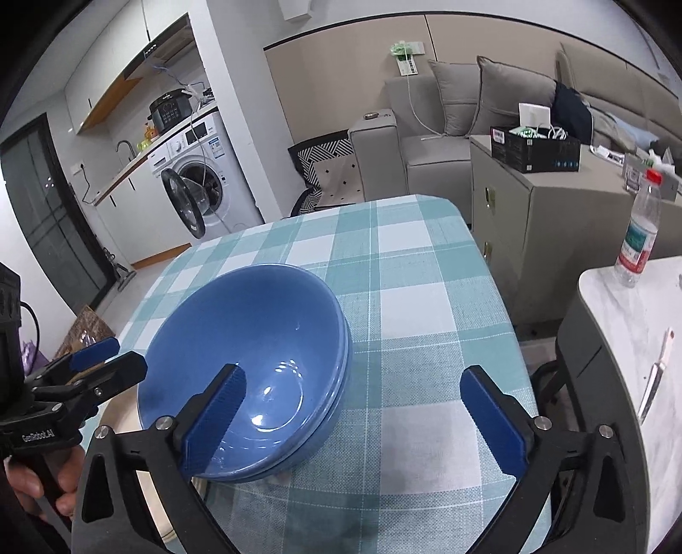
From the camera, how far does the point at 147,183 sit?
129.7 cm

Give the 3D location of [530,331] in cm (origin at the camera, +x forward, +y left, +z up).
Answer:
(66.6, -54.7, -11.4)

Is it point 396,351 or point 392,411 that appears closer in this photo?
point 392,411

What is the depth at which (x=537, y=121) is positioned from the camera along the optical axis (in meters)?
0.442

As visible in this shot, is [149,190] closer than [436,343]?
No

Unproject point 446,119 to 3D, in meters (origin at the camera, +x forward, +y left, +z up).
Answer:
(1.106, -0.499, 0.943)

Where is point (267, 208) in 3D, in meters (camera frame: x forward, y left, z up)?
(1.376, 0.492, 0.493)

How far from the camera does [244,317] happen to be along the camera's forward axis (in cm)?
22.6

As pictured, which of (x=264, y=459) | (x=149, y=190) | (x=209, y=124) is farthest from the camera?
(x=149, y=190)

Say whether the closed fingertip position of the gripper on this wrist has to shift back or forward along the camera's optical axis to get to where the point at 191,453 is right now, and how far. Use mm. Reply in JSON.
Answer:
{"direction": "back", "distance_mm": 72}

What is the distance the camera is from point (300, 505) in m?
0.155

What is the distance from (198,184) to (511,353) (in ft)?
4.870

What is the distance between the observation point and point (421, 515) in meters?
0.133

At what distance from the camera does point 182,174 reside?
3.800 feet

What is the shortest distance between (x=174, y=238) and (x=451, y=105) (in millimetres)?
2089

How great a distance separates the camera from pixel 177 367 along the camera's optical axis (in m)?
0.179

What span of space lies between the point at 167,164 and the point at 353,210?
55.12 inches

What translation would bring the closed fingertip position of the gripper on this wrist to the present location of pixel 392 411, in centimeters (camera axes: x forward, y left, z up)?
(7.3, -3.2, -6.2)

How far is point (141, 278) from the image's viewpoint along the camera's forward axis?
178.5 centimetres

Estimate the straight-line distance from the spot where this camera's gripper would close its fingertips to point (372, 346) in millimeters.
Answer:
128

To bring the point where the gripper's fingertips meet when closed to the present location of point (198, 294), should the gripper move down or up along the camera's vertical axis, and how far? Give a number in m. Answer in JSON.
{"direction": "up", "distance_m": 0.037}

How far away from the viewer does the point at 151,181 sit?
1.285 meters

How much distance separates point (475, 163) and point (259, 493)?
857mm

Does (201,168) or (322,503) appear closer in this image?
(322,503)

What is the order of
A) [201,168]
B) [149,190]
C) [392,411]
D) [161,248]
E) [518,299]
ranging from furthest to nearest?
[161,248], [149,190], [201,168], [518,299], [392,411]

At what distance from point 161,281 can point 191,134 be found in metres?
1.050

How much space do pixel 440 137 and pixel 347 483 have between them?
1428mm
